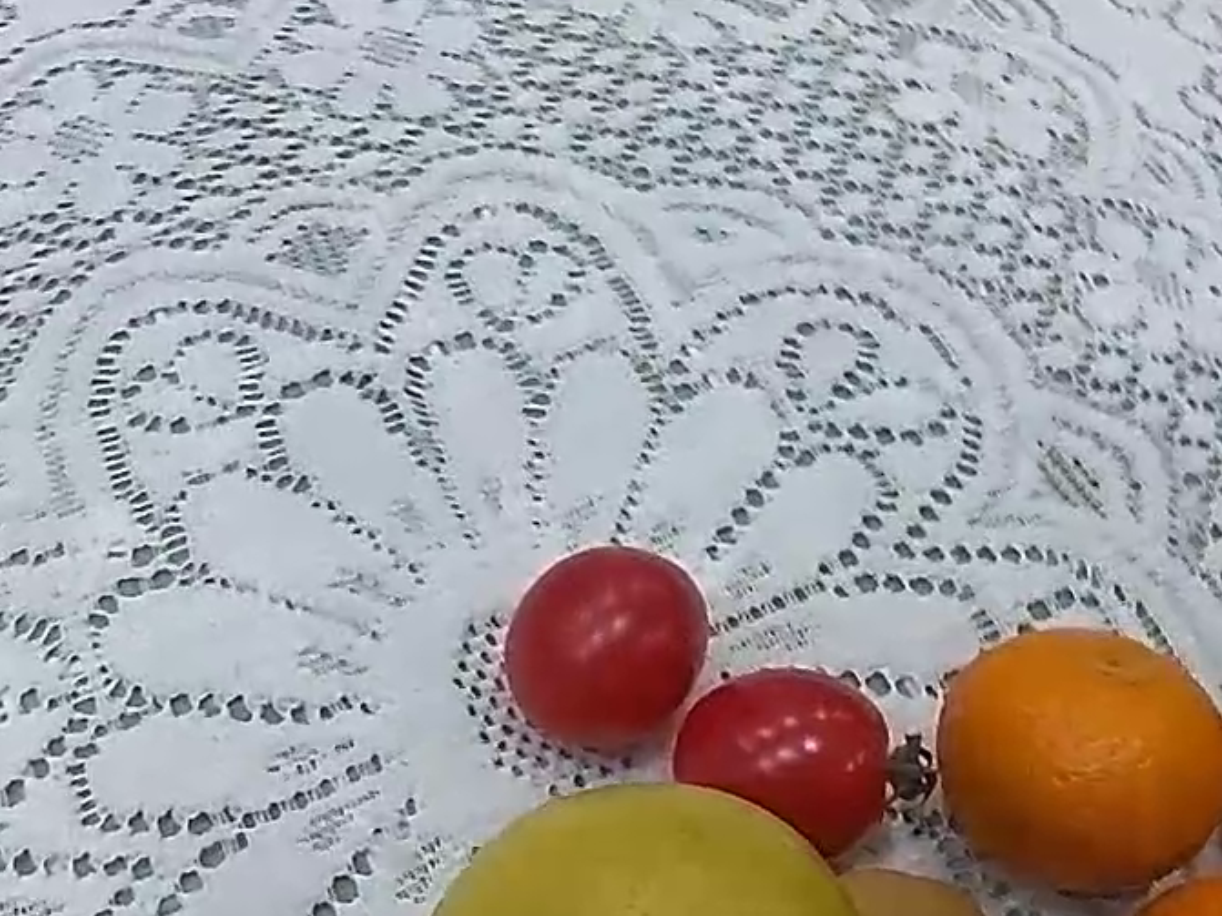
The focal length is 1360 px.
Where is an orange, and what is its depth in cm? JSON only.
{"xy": [1088, 767], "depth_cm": 18.7}
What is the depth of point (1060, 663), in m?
0.197
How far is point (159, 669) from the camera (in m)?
0.214
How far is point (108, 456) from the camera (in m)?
0.234
